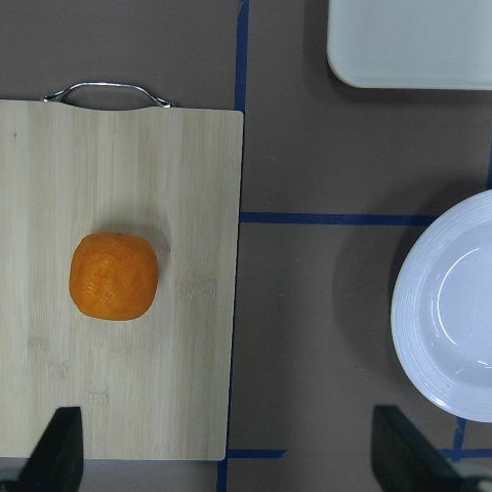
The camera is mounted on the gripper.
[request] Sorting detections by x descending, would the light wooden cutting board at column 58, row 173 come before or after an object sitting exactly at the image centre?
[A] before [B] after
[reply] B
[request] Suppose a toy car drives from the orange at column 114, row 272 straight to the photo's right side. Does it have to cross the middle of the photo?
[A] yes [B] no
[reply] A
